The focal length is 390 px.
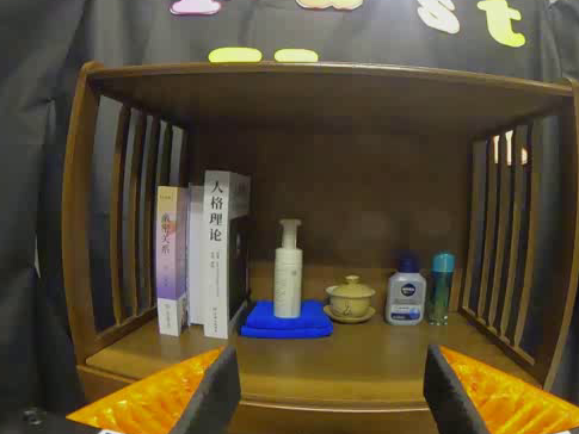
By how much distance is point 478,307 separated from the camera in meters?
0.567

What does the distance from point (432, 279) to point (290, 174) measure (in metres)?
0.326

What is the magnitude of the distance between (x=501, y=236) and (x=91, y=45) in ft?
4.131

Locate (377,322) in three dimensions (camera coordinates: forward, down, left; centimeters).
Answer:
(62.2, 20.5, -14.3)

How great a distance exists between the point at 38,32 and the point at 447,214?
4.100ft

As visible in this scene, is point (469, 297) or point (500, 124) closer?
point (500, 124)

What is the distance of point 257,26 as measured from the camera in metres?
1.106

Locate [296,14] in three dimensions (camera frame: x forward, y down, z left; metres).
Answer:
(1.107, -0.745, -0.003)

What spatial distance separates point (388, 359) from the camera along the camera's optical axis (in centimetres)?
47.4

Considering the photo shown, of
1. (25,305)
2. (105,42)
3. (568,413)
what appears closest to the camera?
(568,413)

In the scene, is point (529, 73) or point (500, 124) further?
point (529, 73)

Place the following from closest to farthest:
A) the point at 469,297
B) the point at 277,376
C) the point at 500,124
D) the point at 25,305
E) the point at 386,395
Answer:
the point at 386,395
the point at 277,376
the point at 500,124
the point at 469,297
the point at 25,305

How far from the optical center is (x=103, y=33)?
1036 mm

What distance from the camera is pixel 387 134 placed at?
658 millimetres

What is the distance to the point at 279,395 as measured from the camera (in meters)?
0.380

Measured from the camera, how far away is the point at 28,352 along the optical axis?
816 mm

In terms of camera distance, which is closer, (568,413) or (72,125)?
(568,413)

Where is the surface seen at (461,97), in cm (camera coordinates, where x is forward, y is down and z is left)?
(39.5, -15.7, -19.3)

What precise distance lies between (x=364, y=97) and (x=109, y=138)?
2.396ft

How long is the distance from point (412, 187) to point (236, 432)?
53.7 centimetres

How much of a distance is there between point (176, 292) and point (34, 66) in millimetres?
933

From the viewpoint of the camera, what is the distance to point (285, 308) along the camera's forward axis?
0.600 meters

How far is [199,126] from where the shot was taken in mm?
681
